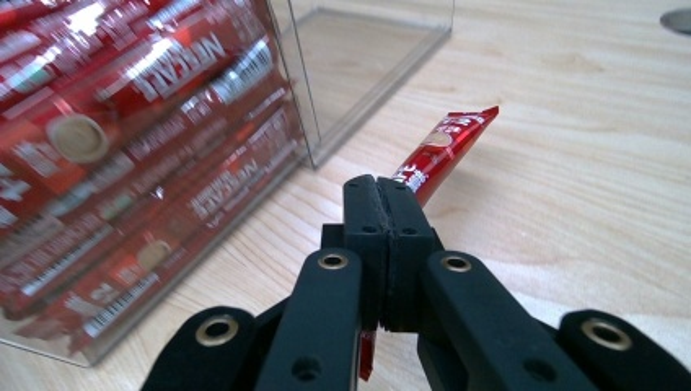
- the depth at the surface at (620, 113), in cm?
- About 20.9 cm.
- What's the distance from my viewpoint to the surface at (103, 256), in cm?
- About 13.5 cm.
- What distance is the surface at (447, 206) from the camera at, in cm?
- About 18.2 cm.
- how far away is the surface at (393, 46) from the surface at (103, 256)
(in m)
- About 0.255 m.
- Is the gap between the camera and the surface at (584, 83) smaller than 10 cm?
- No.
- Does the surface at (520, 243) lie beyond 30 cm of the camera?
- No.
